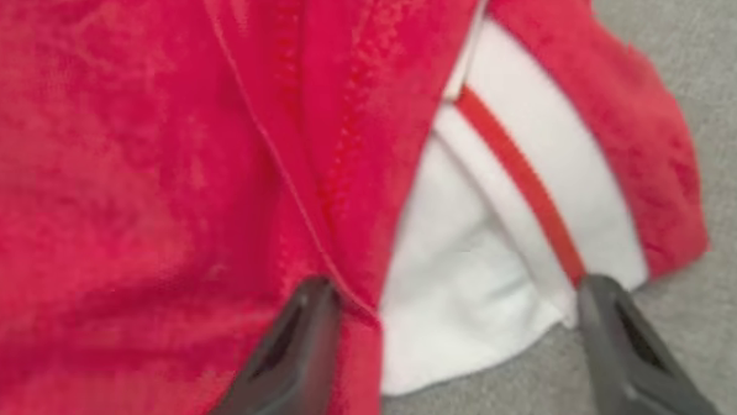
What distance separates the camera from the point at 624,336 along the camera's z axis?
0.261 feet

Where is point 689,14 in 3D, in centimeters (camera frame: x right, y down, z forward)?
(7.9, -4.8, 14.2)

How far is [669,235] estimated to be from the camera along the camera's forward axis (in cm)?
9.1

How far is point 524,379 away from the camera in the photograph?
0.088m

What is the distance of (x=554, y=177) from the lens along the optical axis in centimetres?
9.2

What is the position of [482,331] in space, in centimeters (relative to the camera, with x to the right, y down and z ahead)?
(1.8, 2.0, 9.4)

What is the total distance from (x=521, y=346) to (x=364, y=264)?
0.028m

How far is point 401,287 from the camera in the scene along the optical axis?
0.321 ft

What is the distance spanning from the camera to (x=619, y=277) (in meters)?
0.093

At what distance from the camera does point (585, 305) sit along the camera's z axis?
0.295 feet

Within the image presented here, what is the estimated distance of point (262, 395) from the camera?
0.078 m

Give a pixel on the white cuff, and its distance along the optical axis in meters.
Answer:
[482,272], 0.096 meters

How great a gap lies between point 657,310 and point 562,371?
0.019m
